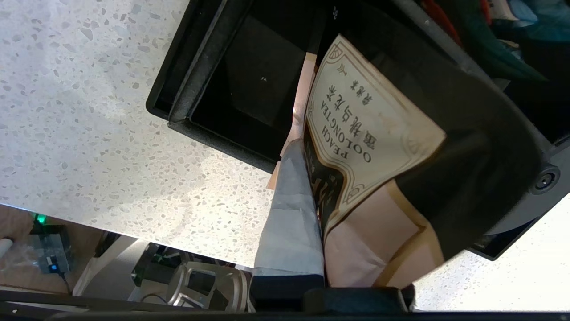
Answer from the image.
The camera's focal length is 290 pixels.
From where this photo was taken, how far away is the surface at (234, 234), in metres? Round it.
Maybe 0.23 metres.
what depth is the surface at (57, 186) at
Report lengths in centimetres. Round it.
18 centimetres.
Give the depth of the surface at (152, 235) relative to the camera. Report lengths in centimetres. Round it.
About 22 centimetres.
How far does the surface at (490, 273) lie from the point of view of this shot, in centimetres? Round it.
Somewhere near 35 centimetres.
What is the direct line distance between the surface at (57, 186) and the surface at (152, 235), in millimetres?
That's roughly 68 millimetres.
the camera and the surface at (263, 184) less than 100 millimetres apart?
no
